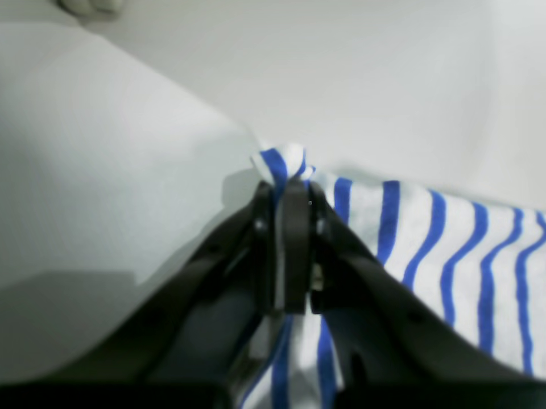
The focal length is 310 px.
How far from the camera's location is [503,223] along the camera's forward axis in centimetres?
14.1

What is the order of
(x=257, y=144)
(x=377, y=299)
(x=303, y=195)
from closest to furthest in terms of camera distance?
1. (x=377, y=299)
2. (x=303, y=195)
3. (x=257, y=144)

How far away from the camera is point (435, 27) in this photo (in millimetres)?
164

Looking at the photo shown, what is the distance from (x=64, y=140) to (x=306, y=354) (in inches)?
5.29

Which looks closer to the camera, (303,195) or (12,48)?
(303,195)

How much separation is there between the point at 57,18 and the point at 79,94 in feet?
0.136

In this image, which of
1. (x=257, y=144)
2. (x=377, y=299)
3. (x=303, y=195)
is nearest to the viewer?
(x=377, y=299)

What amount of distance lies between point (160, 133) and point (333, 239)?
0.308ft

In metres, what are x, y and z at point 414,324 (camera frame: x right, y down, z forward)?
(0.028, 0.023, 0.059)

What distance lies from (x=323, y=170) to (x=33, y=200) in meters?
0.122

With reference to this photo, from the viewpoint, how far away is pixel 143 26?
0.150m

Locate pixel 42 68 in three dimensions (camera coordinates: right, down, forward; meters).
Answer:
(-0.103, -0.061, 0.141)

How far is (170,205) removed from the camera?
0.132 meters

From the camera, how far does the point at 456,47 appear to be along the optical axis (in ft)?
0.531

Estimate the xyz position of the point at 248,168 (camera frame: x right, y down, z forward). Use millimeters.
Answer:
(-11, -16, 138)

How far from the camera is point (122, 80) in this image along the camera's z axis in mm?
143

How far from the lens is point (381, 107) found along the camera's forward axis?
150mm

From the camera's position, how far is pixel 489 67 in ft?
0.527

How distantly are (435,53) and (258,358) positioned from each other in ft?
0.563

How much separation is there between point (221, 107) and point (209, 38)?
37 mm

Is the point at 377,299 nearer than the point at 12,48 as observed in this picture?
Yes

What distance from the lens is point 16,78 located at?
0.139 m

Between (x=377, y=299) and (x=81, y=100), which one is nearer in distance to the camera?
(x=377, y=299)
